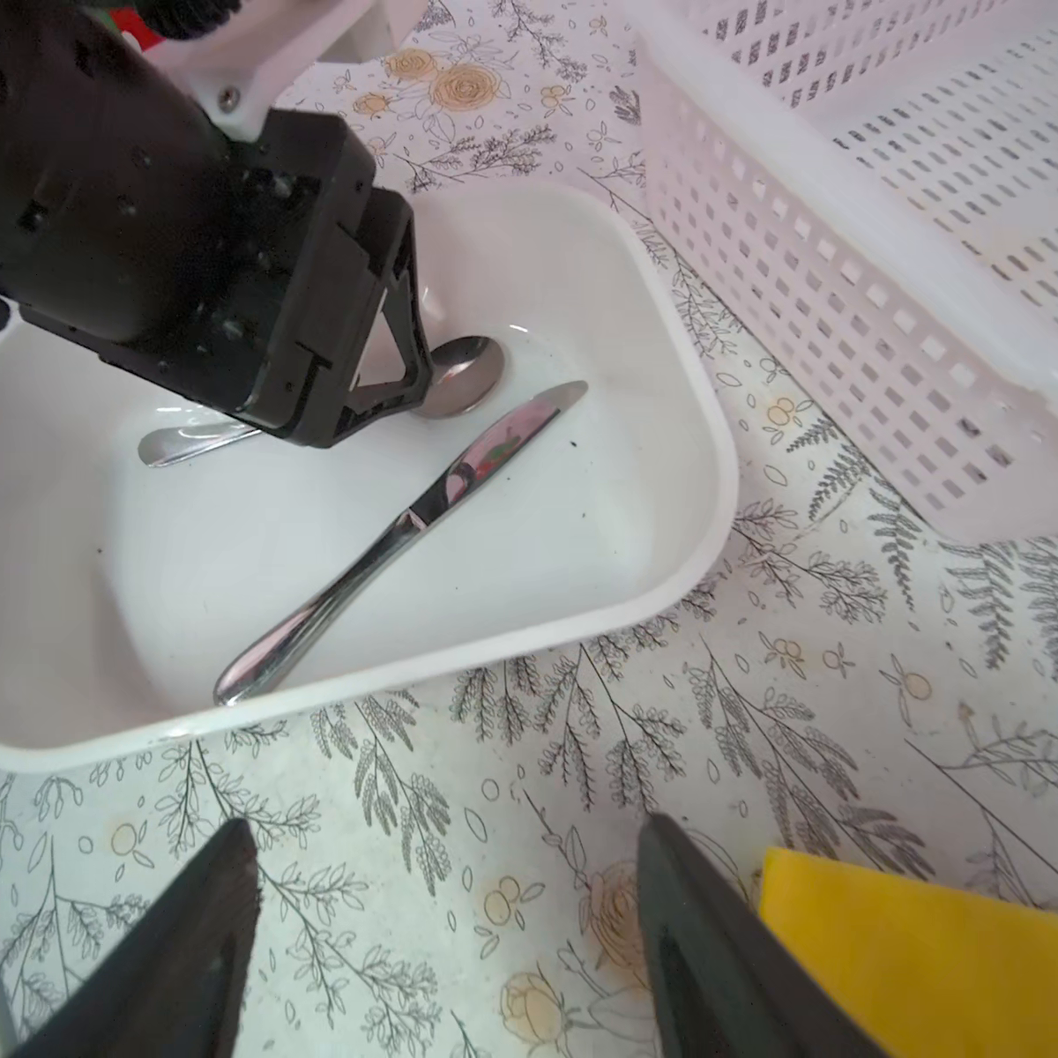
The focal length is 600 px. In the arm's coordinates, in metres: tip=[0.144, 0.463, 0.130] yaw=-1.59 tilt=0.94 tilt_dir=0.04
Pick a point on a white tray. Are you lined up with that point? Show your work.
White tray: pixel (106, 575)
Where the gripper would land if lowered vertically: (466, 846)
Gap right in the picture ~ -0.145 m
Gap up in the picture ~ 0.092 m
Picture right, in the arm's axes = (cos(yaw), sin(yaw)) = (cos(-1.59), sin(-1.59)) = (-0.019, -1.000)
Picture up, in the arm's axes = (-sin(yaw), cos(yaw)) = (1.000, -0.019)
Move = gap right * picture right + gap up * picture up = -0.145 * (-0.019, -1.000) + 0.092 * (1.000, -0.019) = (0.095, 0.143) m
Goal = tip + move = (0.144, 0.463) + (0.095, 0.143) = (0.239, 0.606) m
Length of the move = sqrt(0.095**2 + 0.143**2) = 0.172 m
Lined up (within 0.02 m)? 0.172 >= 0.02, so no
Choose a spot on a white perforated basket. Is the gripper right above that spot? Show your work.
White perforated basket: pixel (981, 200)
Where the gripper would land if lowered vertically: (466, 846)
Gap right in the picture ~ 0.247 m
Gap up in the picture ~ 0.250 m
Picture right, in the arm's axes = (cos(yaw), sin(yaw)) = (cos(-1.59), sin(-1.59)) = (-0.019, -1.000)
Picture up, in the arm's axes = (-sin(yaw), cos(yaw)) = (1.000, -0.019)
Move = gap right * picture right + gap up * picture up = 0.247 * (-0.019, -1.000) + 0.250 * (1.000, -0.019) = (0.245, -0.252) m
Goal = tip + move = (0.144, 0.463) + (0.245, -0.252) = (0.389, 0.211) m
Length of the move = sqrt(0.245**2 + (-0.252)**2) = 0.351 m
Lined up (within 0.02 m)? 0.351 >= 0.02, so no
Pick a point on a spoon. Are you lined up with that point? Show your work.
Spoon: pixel (470, 358)
Where the gripper would land if lowered vertically: (466, 846)
Gap right in the picture ~ 0.006 m
Gap up in the picture ~ 0.172 m
Picture right, in the arm's axes = (cos(yaw), sin(yaw)) = (cos(-1.59), sin(-1.59)) = (-0.019, -1.000)
Picture up, in the arm's axes = (-sin(yaw), cos(yaw)) = (1.000, -0.019)
Move = gap right * picture right + gap up * picture up = 0.006 * (-0.019, -1.000) + 0.172 * (1.000, -0.019) = (0.172, -0.009) m
Goal = tip + move = (0.144, 0.463) + (0.172, -0.009) = (0.316, 0.454) m
Length of the move = sqrt(0.172**2 + (-0.009)**2) = 0.172 m
Lined up (within 0.02 m)? 0.172 >= 0.02, so no
